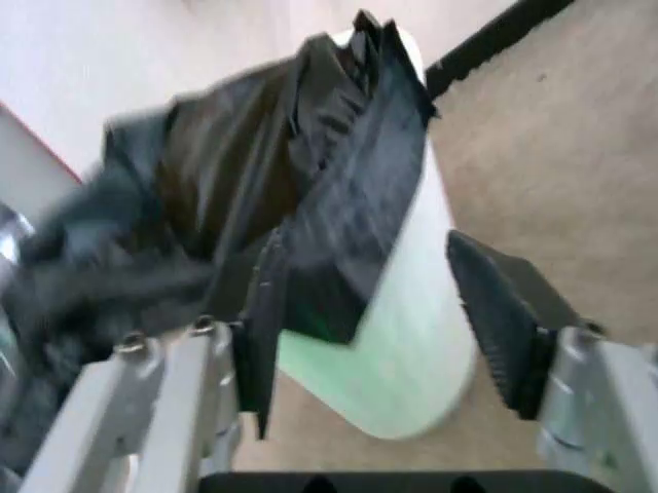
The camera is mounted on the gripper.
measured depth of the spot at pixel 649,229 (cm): 36.3
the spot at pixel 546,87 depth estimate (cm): 53.5
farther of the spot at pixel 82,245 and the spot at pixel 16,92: spot at pixel 16,92
